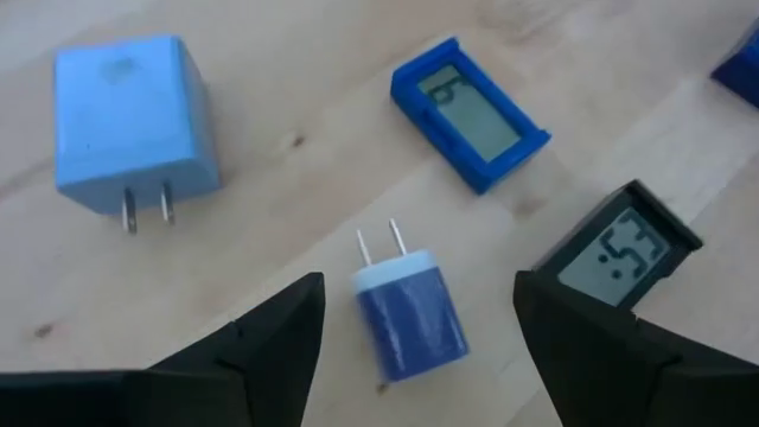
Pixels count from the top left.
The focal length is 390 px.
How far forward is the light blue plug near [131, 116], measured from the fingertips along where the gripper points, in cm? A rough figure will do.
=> 4
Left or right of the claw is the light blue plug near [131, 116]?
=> left
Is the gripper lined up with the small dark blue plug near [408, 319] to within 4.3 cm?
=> Yes
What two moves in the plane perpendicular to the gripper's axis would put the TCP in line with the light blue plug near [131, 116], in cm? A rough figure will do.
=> left by 10, then up by 4
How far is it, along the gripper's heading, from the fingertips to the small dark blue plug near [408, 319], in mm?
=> 9
